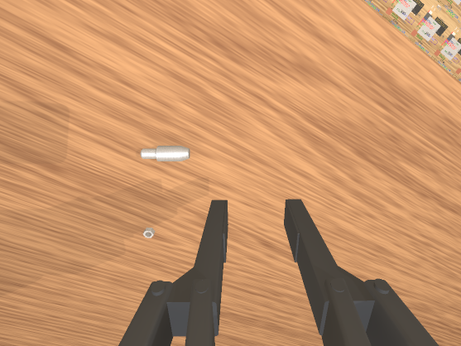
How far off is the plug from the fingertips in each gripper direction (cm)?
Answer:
left 7.0 / up 1.4 / forward 6.0
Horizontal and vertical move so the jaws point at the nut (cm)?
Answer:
left 10.6 / down 8.5
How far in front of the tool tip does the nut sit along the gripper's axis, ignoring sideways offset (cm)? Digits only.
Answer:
7.9
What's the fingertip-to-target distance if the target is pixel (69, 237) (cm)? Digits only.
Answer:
22.1
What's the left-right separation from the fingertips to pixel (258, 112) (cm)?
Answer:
right 0.7
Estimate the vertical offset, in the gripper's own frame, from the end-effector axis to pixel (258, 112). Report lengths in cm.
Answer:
up 4.6
